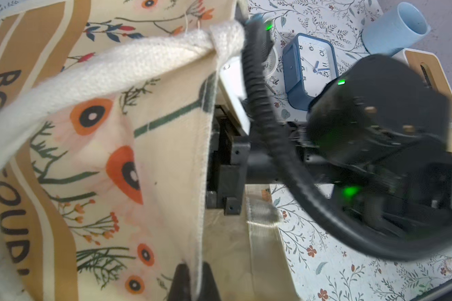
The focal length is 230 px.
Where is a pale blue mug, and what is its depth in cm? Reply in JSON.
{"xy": [401, 26], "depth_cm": 51.4}
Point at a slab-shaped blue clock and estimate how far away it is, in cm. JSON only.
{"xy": [308, 53], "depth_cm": 45.8}
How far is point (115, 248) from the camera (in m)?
0.142
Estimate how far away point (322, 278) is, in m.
0.373
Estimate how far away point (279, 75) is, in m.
0.460
